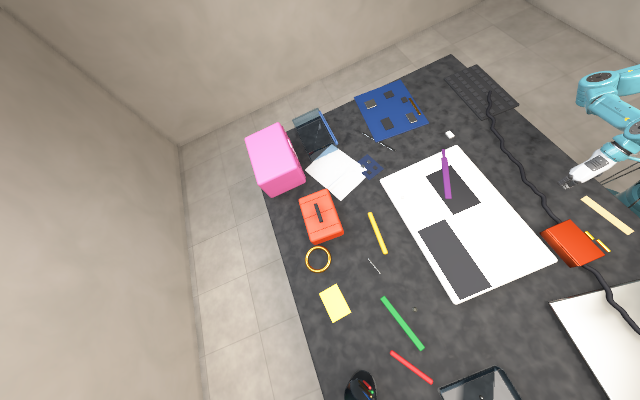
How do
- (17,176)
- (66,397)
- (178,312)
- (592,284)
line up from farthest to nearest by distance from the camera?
(178,312), (17,176), (66,397), (592,284)

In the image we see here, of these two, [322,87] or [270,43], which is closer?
[270,43]

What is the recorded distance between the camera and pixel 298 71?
8.303 ft

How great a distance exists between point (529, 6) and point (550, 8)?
7.85 inches

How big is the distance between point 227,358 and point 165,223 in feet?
3.933

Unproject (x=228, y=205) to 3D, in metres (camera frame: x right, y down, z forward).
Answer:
(-0.877, 0.053, 2.271)

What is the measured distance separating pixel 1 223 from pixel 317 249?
141.6cm

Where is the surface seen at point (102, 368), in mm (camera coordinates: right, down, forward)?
(-1080, 837, 1176)

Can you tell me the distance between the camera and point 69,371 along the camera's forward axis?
1057 millimetres

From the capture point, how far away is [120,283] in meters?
1.446

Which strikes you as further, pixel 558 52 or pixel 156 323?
pixel 558 52

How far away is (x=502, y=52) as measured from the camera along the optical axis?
2.275m

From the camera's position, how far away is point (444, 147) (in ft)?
3.928

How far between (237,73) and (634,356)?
294.8 centimetres

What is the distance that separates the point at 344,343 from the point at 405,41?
3011 mm

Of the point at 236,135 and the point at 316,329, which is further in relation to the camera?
the point at 236,135

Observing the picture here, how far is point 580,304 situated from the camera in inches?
32.05

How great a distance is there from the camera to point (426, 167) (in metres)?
1.152

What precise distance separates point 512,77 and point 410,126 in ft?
5.471

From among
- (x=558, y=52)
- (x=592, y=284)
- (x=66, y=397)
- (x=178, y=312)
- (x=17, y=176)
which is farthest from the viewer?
(x=558, y=52)

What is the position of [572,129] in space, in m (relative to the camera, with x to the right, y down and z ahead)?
(1.946, -0.543, 1.825)

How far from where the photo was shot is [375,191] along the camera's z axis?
3.887 feet

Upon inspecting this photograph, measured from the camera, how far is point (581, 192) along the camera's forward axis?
3.201 feet
